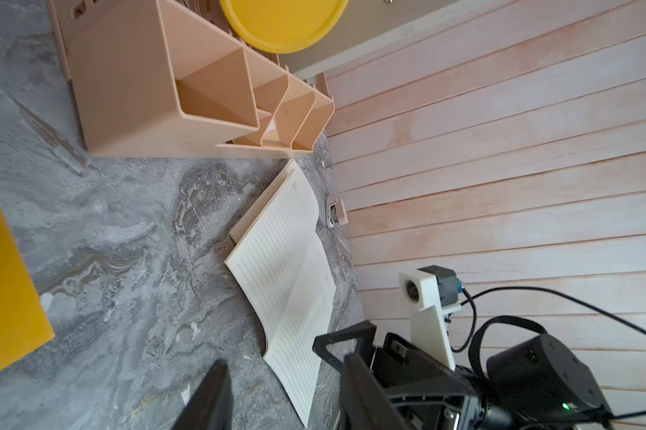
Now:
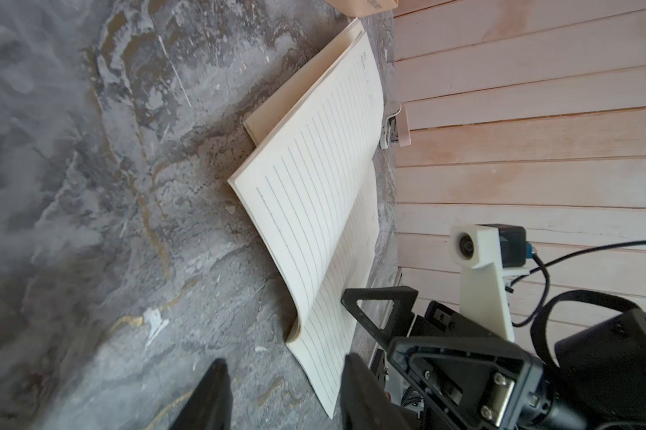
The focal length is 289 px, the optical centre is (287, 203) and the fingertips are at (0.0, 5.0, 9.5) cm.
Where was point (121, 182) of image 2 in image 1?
[182, 267]
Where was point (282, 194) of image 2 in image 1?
[250, 266]
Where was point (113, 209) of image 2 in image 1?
[180, 278]
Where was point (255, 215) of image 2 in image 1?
[238, 279]
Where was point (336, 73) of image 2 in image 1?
[278, 196]
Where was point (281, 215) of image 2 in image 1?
[252, 278]
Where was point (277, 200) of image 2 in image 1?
[248, 270]
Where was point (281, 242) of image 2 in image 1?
[254, 294]
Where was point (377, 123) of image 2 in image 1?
[311, 216]
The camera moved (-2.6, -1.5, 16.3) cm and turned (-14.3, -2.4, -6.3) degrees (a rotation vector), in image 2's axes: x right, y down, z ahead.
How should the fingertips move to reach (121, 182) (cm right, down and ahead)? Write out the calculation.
Match in image 1: (182, 267)
Lens distortion: small
With the camera's turn undone = (182, 267) rotated by (14.3, 2.4, 6.3) degrees = (195, 183)
Parallax in x = 195 - 121 = 74 px
Pixels from centre = 195 - 287 = -92 px
Depth = (focal length * move right - pixels from centre * move ahead) / parallax = (289 * (-2.6) - (-92) * 16.3) / 74 = (-751.4 - (-1499.6)) / 74 = 748.2 / 74 = 10.1 cm
Right of the camera = (x - centre x) * depth / focal length = (121 - 287) * 10.1 / 289 = -5.8 cm
Down from the camera = (y - centre y) * depth / focal length = (182 - 203) * 10.1 / 289 = -0.7 cm
From the fingertips = (right, down, depth) - fingertips = (-5.8, -0.7, 10.1) - (0.0, 5.0, 9.5) = (-5.8, -5.7, 0.6) cm
Would closing now pinch that exact spot? no
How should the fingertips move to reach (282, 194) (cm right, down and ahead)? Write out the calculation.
Match in image 1: (250, 266)
Lens distortion: small
With the camera's turn undone = (250, 266) rotated by (14.3, 2.4, 6.3) degrees = (260, 189)
Parallax in x = 260 - 282 = -22 px
Pixels from centre = 260 - 287 = -27 px
Depth = (focal length * move right - pixels from centre * move ahead) / parallax = (289 * (-2.6) - (-27) * 16.3) / (-22) = (-751.4 - (-440.1)) / (-22) = -311.3 / (-22) = 14.2 cm
Right of the camera = (x - centre x) * depth / focal length = (282 - 287) * 14.2 / 289 = -0.2 cm
Down from the camera = (y - centre y) * depth / focal length = (194 - 203) * 14.2 / 289 = -0.4 cm
From the fingertips = (right, down, depth) - fingertips = (-0.2, -0.4, 14.2) - (0.0, 5.0, 9.5) = (-0.2, -5.4, 4.7) cm
Would closing now pinch that exact spot? no
